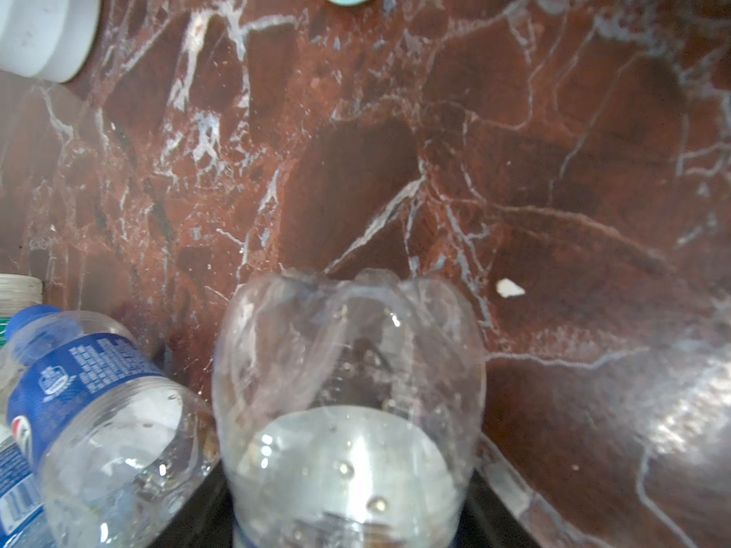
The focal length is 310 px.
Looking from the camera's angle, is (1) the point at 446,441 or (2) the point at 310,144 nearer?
(1) the point at 446,441

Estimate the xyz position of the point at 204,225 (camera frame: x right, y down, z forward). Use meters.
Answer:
(-0.085, -0.024, 0.156)

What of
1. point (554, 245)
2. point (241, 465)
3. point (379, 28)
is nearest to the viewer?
point (241, 465)

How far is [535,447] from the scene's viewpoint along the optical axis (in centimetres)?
9.9

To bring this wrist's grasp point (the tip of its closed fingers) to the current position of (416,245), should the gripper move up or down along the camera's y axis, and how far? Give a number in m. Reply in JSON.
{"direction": "up", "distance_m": 0.061}

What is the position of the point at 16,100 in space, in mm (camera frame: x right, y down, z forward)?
(-316, -148, 252)

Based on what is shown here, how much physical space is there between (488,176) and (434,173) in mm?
18

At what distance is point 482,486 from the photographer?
73 millimetres

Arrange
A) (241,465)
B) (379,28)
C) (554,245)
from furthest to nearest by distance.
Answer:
1. (379,28)
2. (554,245)
3. (241,465)

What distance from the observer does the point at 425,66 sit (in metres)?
0.115

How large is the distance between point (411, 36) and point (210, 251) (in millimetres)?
127

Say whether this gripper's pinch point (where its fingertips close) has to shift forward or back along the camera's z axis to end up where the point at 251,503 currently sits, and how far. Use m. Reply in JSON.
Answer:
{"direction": "back", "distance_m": 0.023}

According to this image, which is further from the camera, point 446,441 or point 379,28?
point 379,28

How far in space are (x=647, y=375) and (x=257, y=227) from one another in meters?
0.145

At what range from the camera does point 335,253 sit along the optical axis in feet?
0.416

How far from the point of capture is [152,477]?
106 millimetres

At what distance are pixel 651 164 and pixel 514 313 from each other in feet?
0.168

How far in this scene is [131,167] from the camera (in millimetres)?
183

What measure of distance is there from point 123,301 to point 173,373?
0.205 feet

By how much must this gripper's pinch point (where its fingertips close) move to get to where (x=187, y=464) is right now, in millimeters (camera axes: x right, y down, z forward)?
(-62, 20, 23)

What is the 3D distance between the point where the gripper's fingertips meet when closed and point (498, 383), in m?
0.056

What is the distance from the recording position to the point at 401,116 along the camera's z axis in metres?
0.118

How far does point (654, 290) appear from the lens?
0.295 feet

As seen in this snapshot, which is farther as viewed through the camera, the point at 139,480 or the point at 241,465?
the point at 139,480

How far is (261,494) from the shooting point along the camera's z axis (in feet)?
0.229

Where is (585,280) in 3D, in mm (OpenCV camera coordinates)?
(63, 2, 96)

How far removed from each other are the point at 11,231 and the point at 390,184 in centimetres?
35.7
